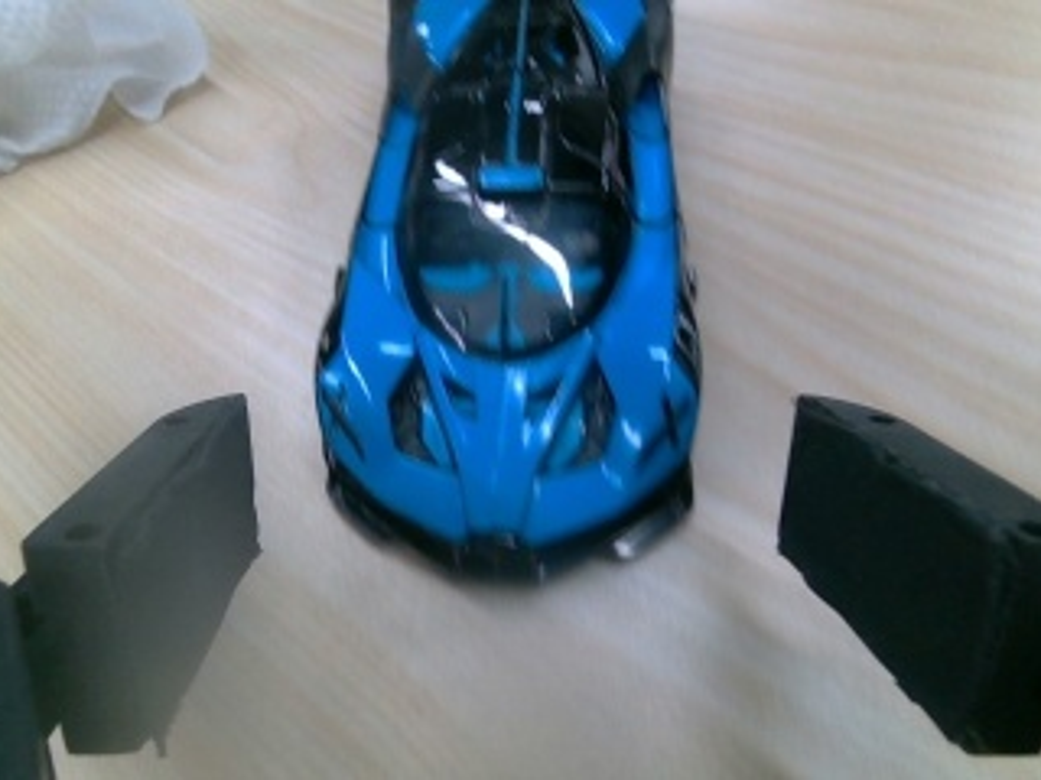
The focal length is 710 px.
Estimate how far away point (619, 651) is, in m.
0.118
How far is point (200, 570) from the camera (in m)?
0.081
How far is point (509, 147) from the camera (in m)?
0.141
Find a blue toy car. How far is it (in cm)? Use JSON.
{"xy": [509, 368], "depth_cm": 12.2}
